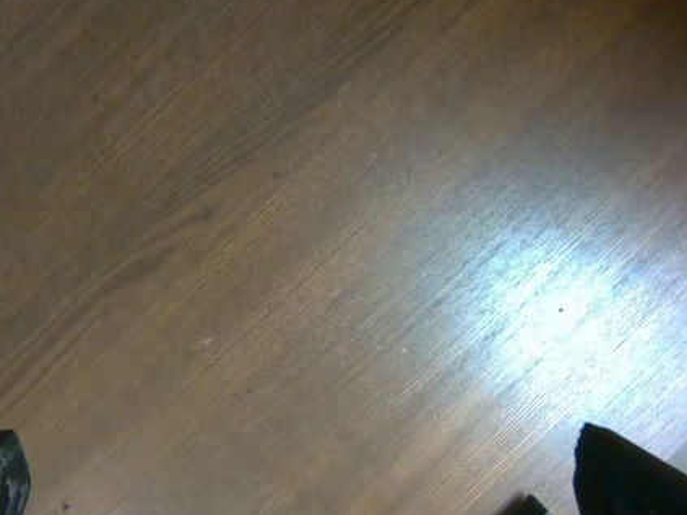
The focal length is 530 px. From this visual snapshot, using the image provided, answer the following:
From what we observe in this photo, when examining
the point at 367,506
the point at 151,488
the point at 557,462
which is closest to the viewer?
the point at 151,488

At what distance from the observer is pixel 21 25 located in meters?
0.298

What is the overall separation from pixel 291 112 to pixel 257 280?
0.364 feet

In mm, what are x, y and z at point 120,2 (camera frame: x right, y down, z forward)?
(-136, -156, 309)

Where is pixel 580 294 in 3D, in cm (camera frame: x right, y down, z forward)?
(16.8, 2.7, 39.8)

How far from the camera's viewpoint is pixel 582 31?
0.373 m

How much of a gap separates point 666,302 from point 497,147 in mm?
176

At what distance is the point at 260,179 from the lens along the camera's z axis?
1.114 ft

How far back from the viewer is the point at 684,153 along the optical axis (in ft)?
1.312

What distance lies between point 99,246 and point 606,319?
0.359 metres

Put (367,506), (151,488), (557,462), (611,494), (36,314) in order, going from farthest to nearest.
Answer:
(557,462), (367,506), (151,488), (36,314), (611,494)

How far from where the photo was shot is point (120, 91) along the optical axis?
315 mm

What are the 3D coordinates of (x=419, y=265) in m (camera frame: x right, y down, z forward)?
(0.051, 0.006, 0.370)

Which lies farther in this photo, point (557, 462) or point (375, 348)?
point (557, 462)

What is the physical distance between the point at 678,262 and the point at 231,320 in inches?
12.79

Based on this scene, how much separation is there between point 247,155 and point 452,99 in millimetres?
140

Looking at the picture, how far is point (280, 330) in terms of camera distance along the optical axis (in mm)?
355

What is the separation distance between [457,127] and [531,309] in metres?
0.140

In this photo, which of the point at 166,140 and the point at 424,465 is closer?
the point at 166,140

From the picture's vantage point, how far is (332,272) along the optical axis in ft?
1.172

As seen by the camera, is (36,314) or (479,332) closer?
(36,314)

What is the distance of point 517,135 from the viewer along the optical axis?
0.372 m

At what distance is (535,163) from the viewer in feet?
1.239
